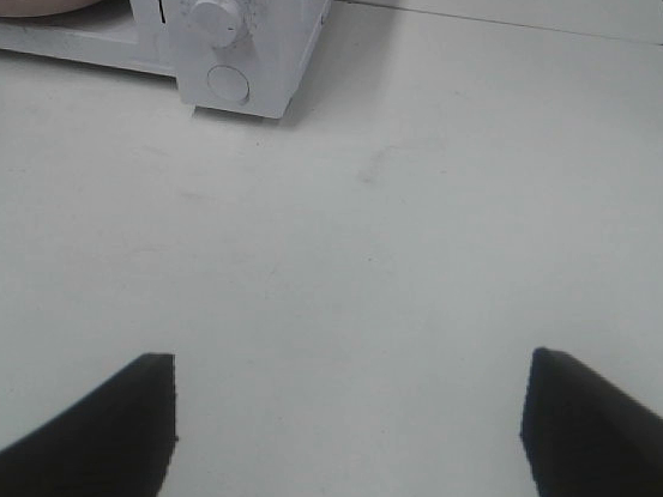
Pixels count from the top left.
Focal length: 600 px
Point [470, 455] — depth?
36.3 cm from the camera.
Hey, which is nearer the camera, point [282, 485] or point [29, 152]?
I'd say point [282, 485].
Distance of point [651, 41] from the lens?
66.0 cm.
Any idea how far point [470, 455] is from point [29, 152]?
My estimate is 42.0 cm.
Range to point [209, 430]?
Point [209, 430] sits about 36.8 cm away.
